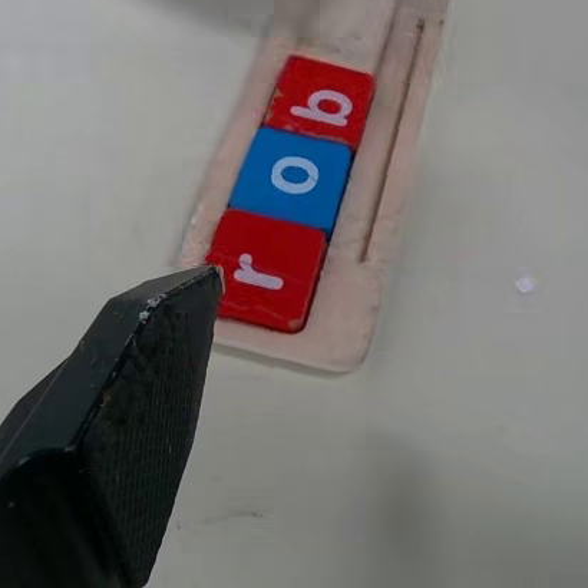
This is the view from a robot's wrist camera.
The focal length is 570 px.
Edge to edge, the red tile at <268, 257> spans 3 centimetres.
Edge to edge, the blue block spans 3 centimetres.
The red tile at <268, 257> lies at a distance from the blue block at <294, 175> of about 3 centimetres.
